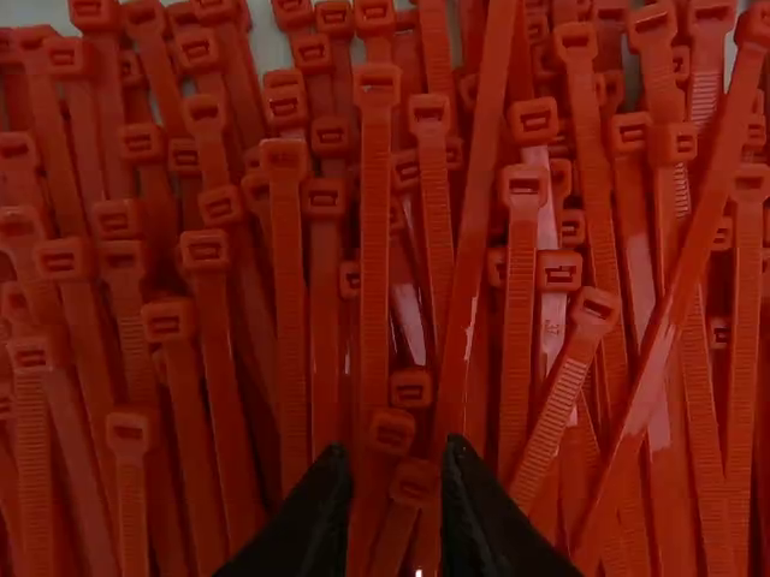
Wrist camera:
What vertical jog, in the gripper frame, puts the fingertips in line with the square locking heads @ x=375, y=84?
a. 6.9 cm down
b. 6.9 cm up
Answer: b.
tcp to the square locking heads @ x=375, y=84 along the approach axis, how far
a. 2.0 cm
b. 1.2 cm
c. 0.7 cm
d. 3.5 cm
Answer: d.
